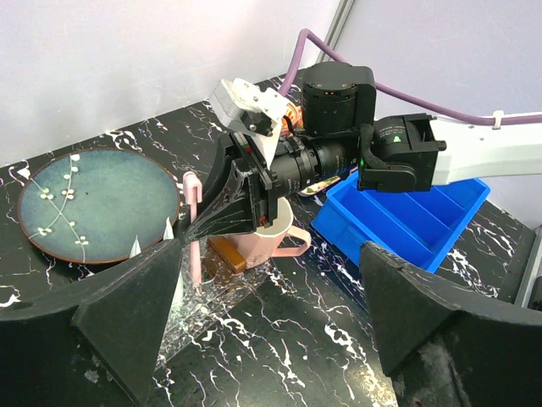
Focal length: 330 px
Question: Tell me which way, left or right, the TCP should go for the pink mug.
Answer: left

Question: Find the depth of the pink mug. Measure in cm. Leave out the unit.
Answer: 42.5

